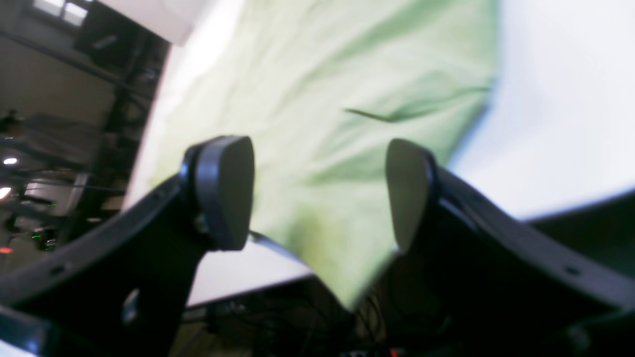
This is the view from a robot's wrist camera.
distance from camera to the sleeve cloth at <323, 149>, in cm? 22.2
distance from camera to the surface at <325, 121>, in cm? 22.9
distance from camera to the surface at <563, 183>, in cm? 11.5
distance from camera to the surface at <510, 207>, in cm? 12.5
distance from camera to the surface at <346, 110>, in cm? 21.5
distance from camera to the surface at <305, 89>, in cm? 26.3
